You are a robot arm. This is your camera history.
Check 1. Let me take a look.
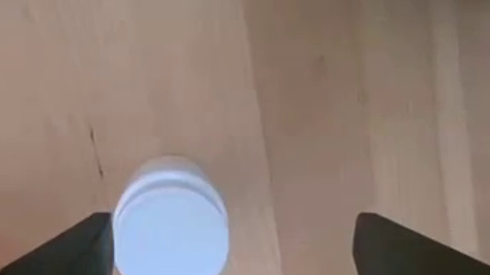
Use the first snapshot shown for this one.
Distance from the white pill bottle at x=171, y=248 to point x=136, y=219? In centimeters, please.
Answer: 1.3 centimetres
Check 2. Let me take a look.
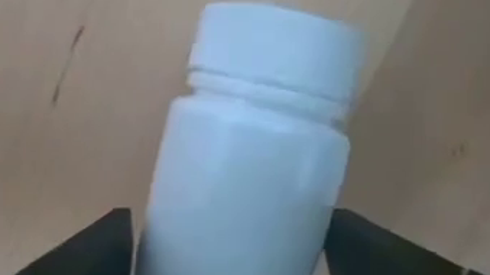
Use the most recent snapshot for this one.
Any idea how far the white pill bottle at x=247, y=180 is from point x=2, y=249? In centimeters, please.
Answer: 7.5 centimetres
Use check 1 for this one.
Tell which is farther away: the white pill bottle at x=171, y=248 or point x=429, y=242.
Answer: the white pill bottle at x=171, y=248
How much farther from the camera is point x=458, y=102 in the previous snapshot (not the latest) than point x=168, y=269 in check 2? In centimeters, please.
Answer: 13.6 centimetres
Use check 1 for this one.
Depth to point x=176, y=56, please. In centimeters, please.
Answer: 20.1 centimetres
